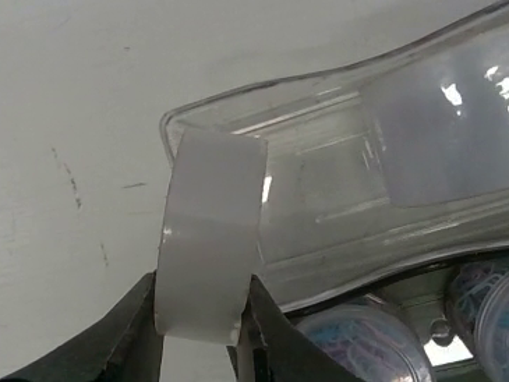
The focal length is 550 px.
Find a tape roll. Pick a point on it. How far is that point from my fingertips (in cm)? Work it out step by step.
Where the fingertips would meet: pixel (201, 286), depth: about 14.9 cm
Tape roll: pixel (207, 262), depth: about 12.8 cm
Forward = object depth - fingertip depth = 12.8 - 14.9 = -2.1 cm
Right of the fingertips: about 0.2 cm
Down from the fingertips: about -0.8 cm
Total distance = sqrt(forward^2 + right^2 + down^2) = sqrt((-2.1)^2 + 0.2^2 + (-0.8)^2) = 2.3 cm
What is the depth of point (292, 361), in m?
0.087
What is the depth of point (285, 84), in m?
0.250
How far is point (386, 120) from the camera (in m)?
0.183
